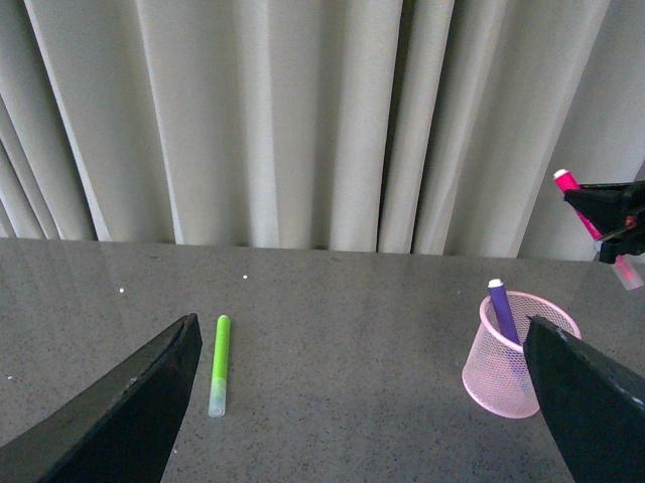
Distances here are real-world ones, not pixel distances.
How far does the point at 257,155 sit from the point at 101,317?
29.9cm

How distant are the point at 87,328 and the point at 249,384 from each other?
0.222m

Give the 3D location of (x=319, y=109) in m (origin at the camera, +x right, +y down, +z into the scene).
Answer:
(-0.003, -0.194, 0.563)

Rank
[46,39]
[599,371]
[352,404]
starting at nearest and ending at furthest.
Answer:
1. [599,371]
2. [352,404]
3. [46,39]

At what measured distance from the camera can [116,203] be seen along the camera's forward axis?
620 millimetres

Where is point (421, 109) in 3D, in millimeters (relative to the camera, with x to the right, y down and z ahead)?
(133, -185, 536)

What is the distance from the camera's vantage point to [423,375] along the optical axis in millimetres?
445

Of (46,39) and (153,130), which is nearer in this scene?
(46,39)

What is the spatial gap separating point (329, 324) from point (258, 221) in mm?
226

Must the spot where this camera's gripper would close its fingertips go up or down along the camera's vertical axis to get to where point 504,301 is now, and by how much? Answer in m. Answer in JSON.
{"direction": "down", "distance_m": 0.032}

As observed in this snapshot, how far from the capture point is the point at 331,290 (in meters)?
0.574

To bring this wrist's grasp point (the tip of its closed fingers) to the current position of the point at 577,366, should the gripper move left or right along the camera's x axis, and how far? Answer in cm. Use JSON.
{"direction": "right", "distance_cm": 4.3}

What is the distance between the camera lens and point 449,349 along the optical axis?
0.483 meters

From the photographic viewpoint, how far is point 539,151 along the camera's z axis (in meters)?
0.568

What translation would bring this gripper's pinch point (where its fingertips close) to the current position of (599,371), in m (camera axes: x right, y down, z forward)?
(0.044, 0.003, -0.025)

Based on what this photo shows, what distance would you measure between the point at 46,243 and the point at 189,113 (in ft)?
1.094

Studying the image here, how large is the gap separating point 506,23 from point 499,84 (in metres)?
0.082

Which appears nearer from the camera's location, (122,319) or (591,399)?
(591,399)

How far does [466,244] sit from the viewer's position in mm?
703

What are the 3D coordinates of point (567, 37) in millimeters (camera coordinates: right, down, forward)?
(302, -259, 491)

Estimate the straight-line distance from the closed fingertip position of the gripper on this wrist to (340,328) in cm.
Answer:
41.2

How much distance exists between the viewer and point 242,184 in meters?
0.639

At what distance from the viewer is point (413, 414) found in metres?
0.402

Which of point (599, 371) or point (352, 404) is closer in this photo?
point (599, 371)

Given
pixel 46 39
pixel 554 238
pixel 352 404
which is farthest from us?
pixel 554 238

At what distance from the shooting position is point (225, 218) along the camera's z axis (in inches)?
26.19

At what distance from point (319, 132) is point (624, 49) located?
1.356ft
